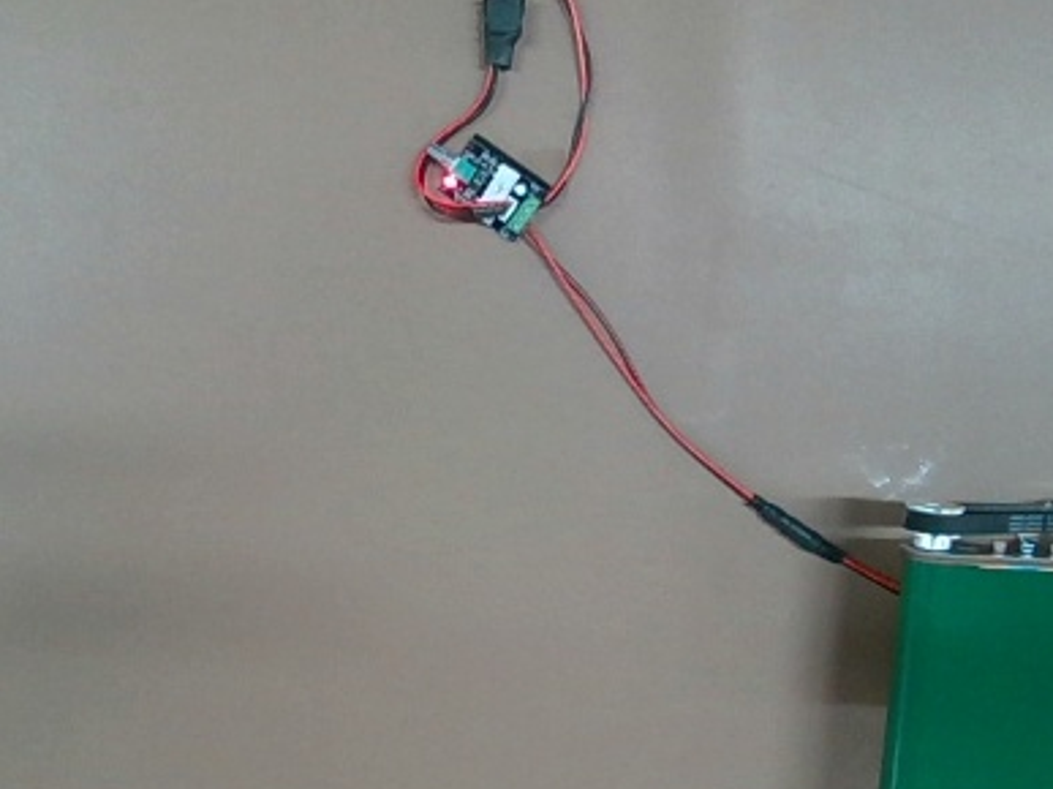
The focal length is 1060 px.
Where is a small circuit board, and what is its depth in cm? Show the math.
Pixel: (488, 178)
Endpoints: (450, 156), (532, 214)
Size in pixels = sqrt((532 - 450)^2 + (214 - 156)^2) = 100 px
Real size: about 5.2 cm
Depth = focal length * real size / size in pixels = 1060 * 5.2 / 100 = 55.1 cm
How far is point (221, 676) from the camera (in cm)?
59.4
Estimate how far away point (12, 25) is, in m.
0.547
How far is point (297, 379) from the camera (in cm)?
57.1
